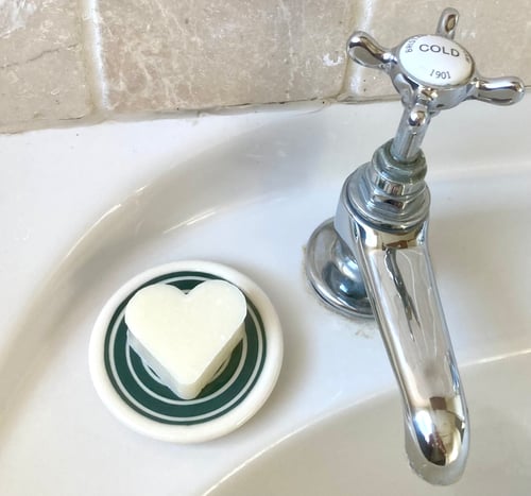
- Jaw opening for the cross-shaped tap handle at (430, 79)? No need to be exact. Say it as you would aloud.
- Seventy-five millimetres.
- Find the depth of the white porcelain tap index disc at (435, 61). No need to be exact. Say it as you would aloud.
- Four hundred forty-nine millimetres.
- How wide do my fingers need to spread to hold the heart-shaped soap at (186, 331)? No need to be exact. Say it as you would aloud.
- Fifty-seven millimetres.
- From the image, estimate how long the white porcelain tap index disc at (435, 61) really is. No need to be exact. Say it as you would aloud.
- Thirty-two millimetres.
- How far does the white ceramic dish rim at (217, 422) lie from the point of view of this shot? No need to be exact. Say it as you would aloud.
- Five hundred four millimetres.
